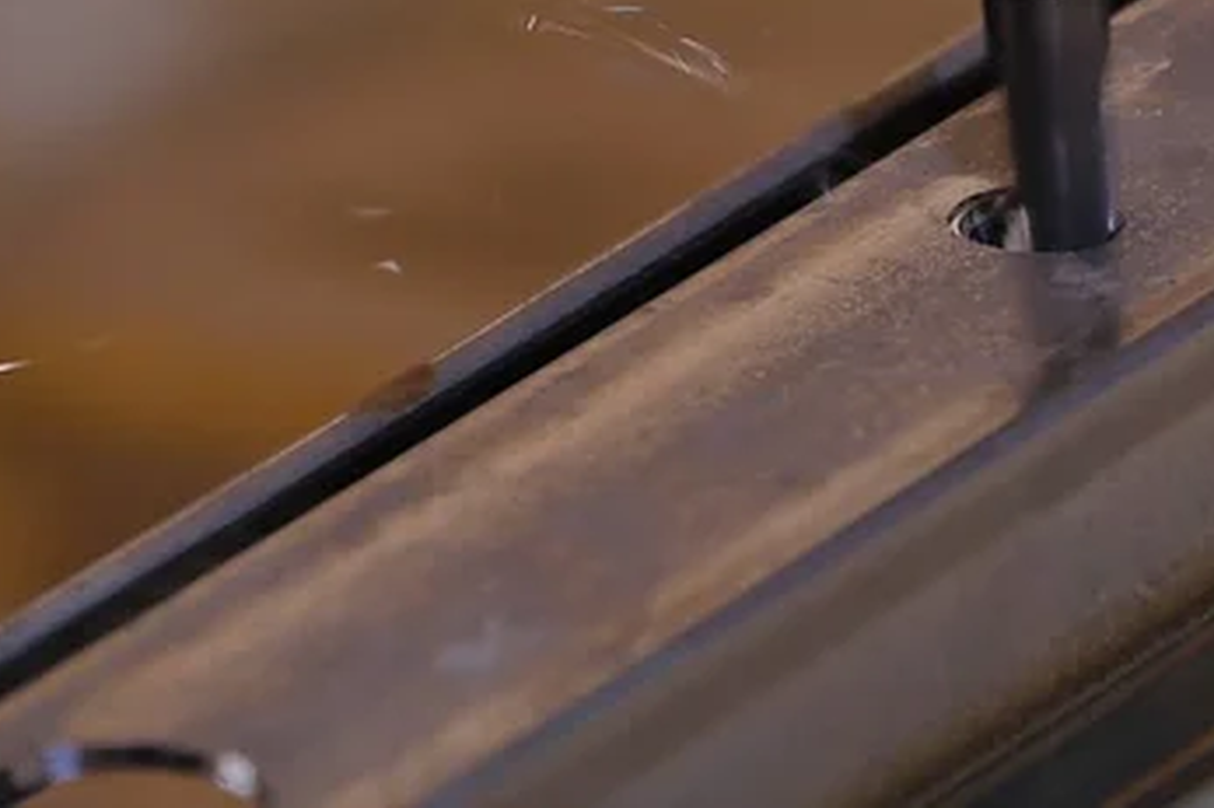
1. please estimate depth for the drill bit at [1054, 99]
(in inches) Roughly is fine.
It's roughly 18 in from the lens.
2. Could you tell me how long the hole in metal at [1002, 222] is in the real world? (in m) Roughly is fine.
0.02 m end to end.
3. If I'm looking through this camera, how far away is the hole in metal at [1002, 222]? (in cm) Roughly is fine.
Approximately 49 cm.
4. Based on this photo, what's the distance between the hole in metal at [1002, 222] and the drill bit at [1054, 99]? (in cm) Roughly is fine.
They're about 4 cm apart.
